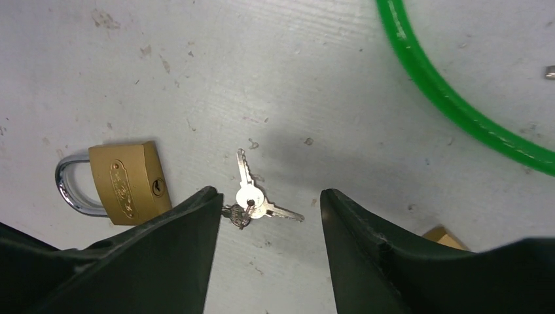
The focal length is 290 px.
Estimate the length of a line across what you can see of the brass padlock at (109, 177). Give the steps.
True size: about 6.5 cm
Opposite edges: (101, 145), (121, 224)
Size in the image = sqrt((121 - 101)^2 + (224 - 145)^2) = 81 px
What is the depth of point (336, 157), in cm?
18.1
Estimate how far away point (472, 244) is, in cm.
17.8
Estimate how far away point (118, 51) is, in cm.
19.4
